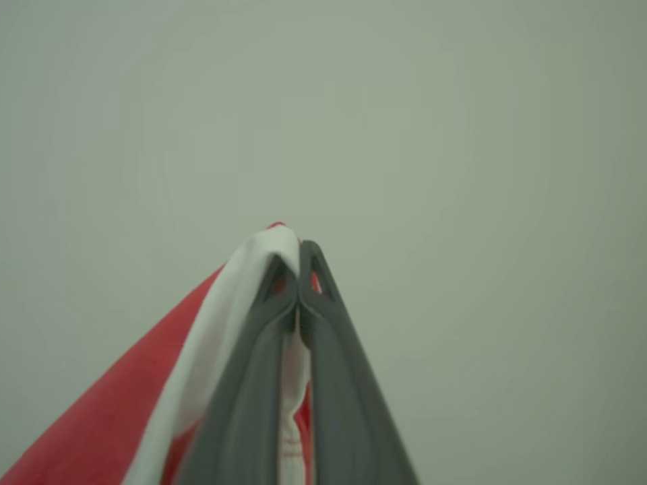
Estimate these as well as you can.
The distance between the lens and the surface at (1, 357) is 471 mm.
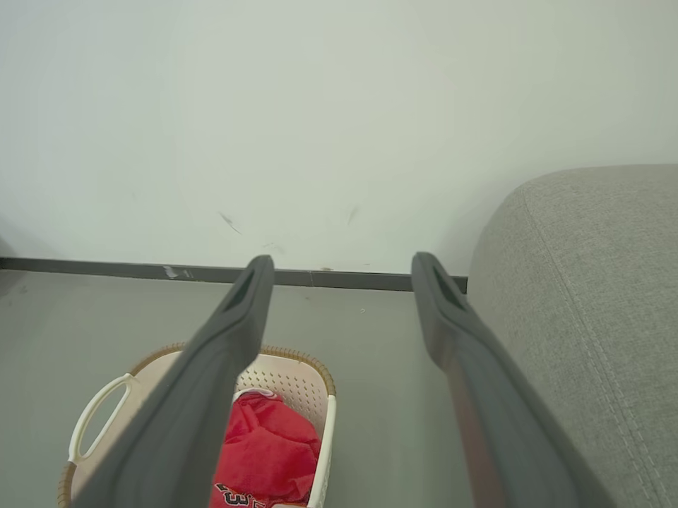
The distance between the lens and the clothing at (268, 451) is 413 mm.
